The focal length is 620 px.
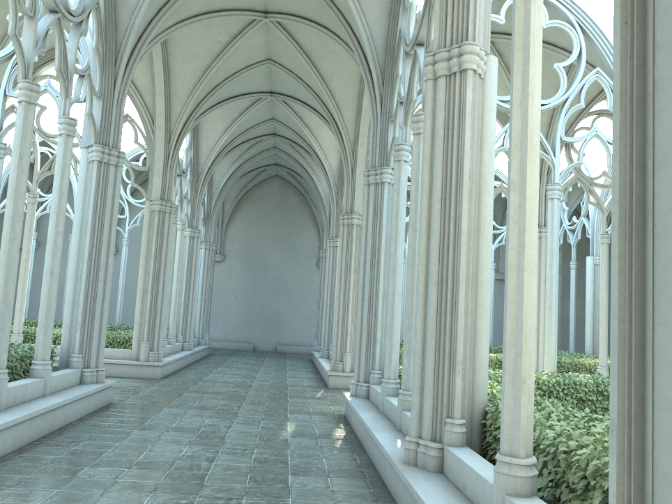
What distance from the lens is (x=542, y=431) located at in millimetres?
4316

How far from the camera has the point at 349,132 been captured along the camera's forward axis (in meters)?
14.8

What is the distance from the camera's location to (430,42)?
7458 millimetres

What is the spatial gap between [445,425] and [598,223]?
1680cm

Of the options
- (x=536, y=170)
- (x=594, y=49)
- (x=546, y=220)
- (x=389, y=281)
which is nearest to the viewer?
(x=536, y=170)

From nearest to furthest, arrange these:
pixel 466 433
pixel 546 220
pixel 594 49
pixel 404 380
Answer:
pixel 466 433
pixel 404 380
pixel 594 49
pixel 546 220

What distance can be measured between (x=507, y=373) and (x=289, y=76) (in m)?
12.6

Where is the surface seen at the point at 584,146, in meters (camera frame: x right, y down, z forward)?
(4.26, -1.82, 10.63)

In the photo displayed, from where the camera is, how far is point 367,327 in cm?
993

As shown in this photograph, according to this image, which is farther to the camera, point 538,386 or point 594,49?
point 594,49

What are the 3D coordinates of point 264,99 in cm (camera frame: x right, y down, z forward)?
(-204, -435, 1761)

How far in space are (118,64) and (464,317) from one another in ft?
24.7

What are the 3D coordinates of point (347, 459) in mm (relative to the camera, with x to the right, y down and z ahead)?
(130, 2343, 6979)

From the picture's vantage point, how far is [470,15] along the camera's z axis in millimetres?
5582

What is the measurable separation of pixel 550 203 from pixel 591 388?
10.3ft

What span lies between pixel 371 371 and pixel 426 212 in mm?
4725

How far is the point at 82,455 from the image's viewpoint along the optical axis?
642cm

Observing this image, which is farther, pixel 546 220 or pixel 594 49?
pixel 546 220

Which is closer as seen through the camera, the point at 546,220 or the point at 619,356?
the point at 619,356

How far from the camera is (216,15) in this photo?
1186 cm

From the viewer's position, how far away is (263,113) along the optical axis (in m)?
18.9

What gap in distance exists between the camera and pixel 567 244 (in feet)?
93.3

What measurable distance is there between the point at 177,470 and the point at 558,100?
847cm
